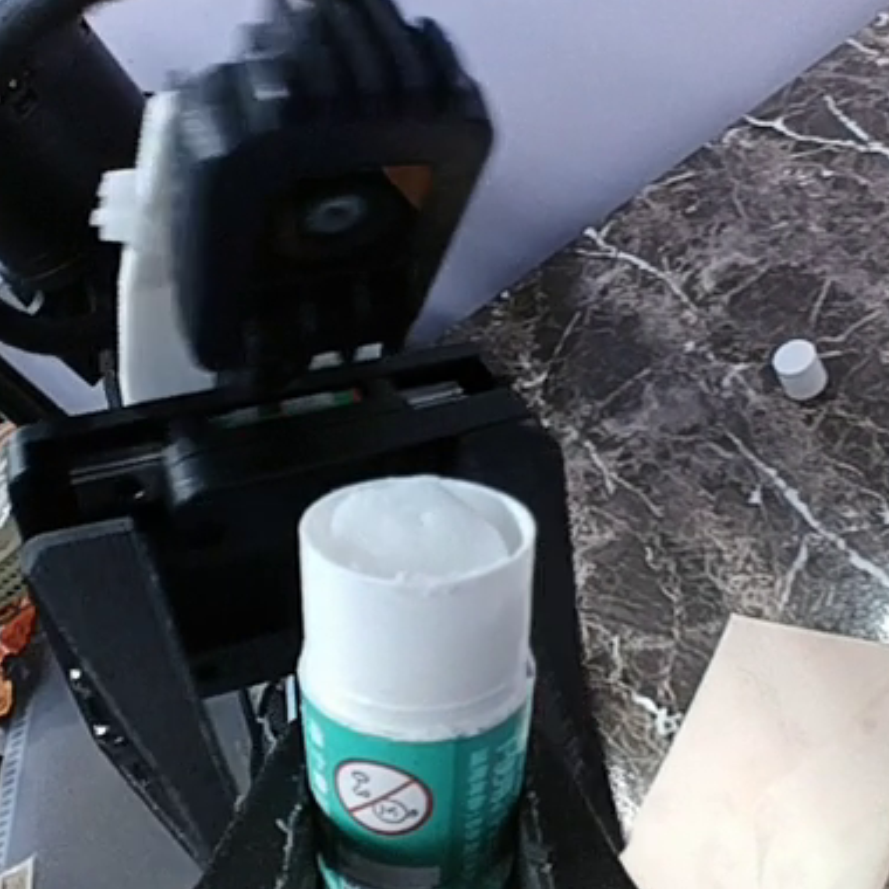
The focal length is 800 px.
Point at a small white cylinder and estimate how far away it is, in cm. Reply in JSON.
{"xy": [415, 560], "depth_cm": 6.3}
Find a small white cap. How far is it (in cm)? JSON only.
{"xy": [798, 368], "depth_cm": 37.4}
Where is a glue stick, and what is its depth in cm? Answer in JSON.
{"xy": [415, 670], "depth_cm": 6.3}
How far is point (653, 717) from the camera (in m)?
0.320
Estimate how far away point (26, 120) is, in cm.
15.5
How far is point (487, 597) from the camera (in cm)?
6.3
